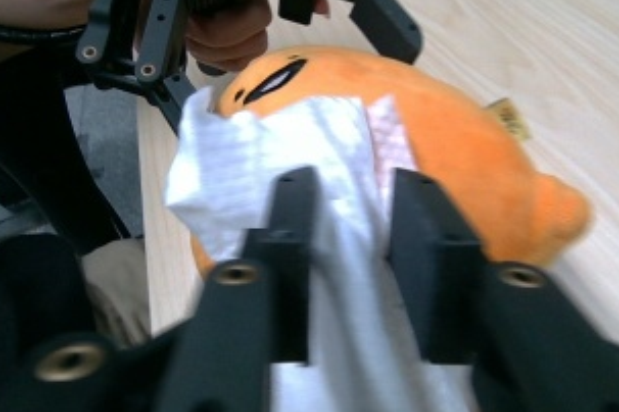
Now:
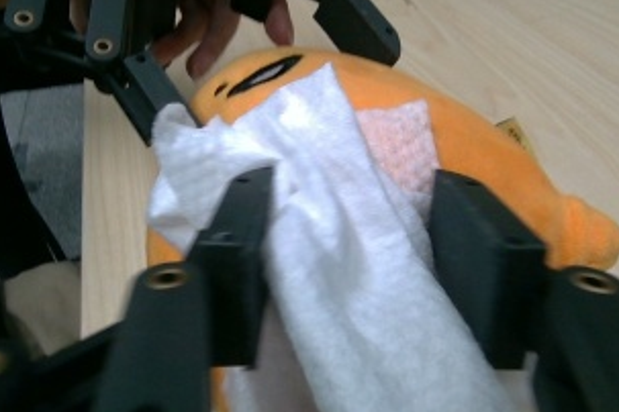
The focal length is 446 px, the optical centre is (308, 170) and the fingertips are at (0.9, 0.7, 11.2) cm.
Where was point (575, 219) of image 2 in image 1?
[544, 199]
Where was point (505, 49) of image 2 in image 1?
[524, 18]
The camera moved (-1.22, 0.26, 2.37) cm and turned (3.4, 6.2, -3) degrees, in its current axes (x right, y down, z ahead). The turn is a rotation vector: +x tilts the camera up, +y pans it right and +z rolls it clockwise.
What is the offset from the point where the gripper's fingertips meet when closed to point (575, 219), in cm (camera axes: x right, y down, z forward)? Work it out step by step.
Match in image 1: (544, 199)
Lens distortion: small
With the camera's turn undone = (544, 199) rotated by (-3.4, -6.2, 3) degrees = (484, 234)
Disparity in x = 484 − 575 = -91 px
Pixels from centre = 484 − 308 = 176 px
Depth = (focal length × move right − pixels from centre × move ahead) / disparity = (446 × (-1.22) − 176 × 2.37) / (-91) = (-544.12 − 417.12) / (-91) = -961.24 / (-91) = 10.6 cm
Right of the camera = (x − centre x) × depth / focal length = (575 − 308) × 10.6 / 446 = 6.3 cm
Down from the camera = (y − centre y) × depth / focal length = (219 − 170) × 10.6 / 446 = 1.2 cm
Offset = (right, down, depth) − fingertips = (6.3, 1.2, 10.6) − (0.9, 0.7, 11.2) = (5.4, 0.5, -0.6) cm
Would the fingertips close on that exact spot? no
